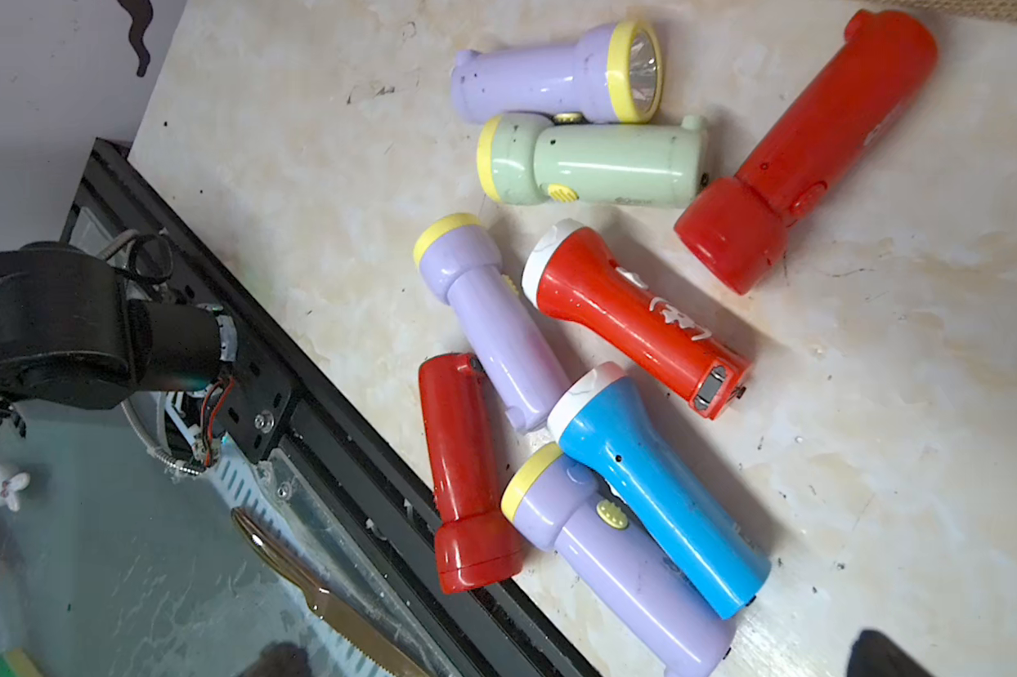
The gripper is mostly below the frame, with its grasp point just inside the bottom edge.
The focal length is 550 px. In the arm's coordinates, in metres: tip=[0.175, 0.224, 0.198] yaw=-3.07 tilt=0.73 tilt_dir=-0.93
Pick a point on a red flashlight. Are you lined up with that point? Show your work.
Red flashlight: at (737, 222)
Going straight down, the gripper lands at: (748, 530)
Gap right in the picture ≈ 0.004 m
Gap up in the picture ≈ 0.124 m
Picture right, in the arm's axes = (cos(yaw), sin(yaw)) = (cos(-3.07), sin(-3.07)) = (-0.997, -0.072)
Picture up, in the arm's axes = (-sin(yaw), cos(yaw)) = (0.072, -0.997)
Move = gap right * picture right + gap up * picture up = 0.004 * (-0.997, -0.072) + 0.124 * (0.072, -0.997) = (0.005, -0.124) m
Goal = tip + move = (0.175, 0.224) + (0.005, -0.124) = (0.180, 0.100) m
Distance to move = sqrt(0.005^2 + (-0.124)^2) = 0.124 m
Lined up (within 0.02 m)? 0.124 >= 0.02, so no
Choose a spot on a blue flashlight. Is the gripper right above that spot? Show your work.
Blue flashlight: at (601, 426)
Going straight down, the gripper lands at: (748, 530)
Gap right in the picture ≈ -0.061 m
Gap up in the picture ≈ 0.042 m
Picture right, in the arm's axes = (cos(yaw), sin(yaw)) = (cos(-3.07), sin(-3.07)) = (-0.997, -0.072)
Picture up, in the arm's axes = (-sin(yaw), cos(yaw)) = (0.072, -0.997)
Move = gap right * picture right + gap up * picture up = -0.061 * (-0.997, -0.072) + 0.042 * (0.072, -0.997) = (0.064, -0.037) m
Goal = tip + move = (0.175, 0.224) + (0.064, -0.037) = (0.239, 0.187) m
Distance to move = sqrt(0.064^2 + (-0.037)^2) = 0.074 m
Lined up (within 0.02 m)? 0.074 >= 0.02, so no
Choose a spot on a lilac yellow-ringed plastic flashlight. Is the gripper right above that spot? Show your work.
Lilac yellow-ringed plastic flashlight: at (454, 252)
Going straight down, the gripper lands at: (748, 530)
Gap right in the picture ≈ -0.149 m
Gap up in the picture ≈ 0.133 m
Picture right, in the arm's axes = (cos(yaw), sin(yaw)) = (cos(-3.07), sin(-3.07)) = (-0.997, -0.072)
Picture up, in the arm's axes = (-sin(yaw), cos(yaw)) = (0.072, -0.997)
Move = gap right * picture right + gap up * picture up = -0.149 * (-0.997, -0.072) + 0.133 * (0.072, -0.997) = (0.158, -0.122) m
Goal = tip + move = (0.175, 0.224) + (0.158, -0.122) = (0.333, 0.102) m
Distance to move = sqrt(0.158^2 + (-0.122)^2) = 0.200 m
Lined up (within 0.02 m)? 0.200 >= 0.02, so no
